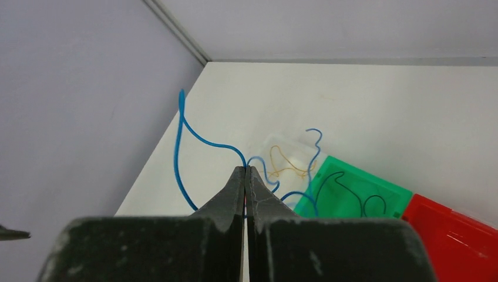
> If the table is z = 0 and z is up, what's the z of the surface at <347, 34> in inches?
2.3
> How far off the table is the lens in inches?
17.0
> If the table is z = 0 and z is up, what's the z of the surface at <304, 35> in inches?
2.4
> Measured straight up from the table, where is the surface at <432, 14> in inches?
3.4
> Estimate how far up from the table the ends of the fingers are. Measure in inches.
12.4
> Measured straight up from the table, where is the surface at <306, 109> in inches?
0.0
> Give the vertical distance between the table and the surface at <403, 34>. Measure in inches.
2.0
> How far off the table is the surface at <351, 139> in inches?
0.0
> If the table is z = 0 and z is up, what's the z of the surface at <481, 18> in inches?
2.7
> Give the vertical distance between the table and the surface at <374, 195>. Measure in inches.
0.8
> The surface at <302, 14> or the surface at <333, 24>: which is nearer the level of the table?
surface at <333, 24>
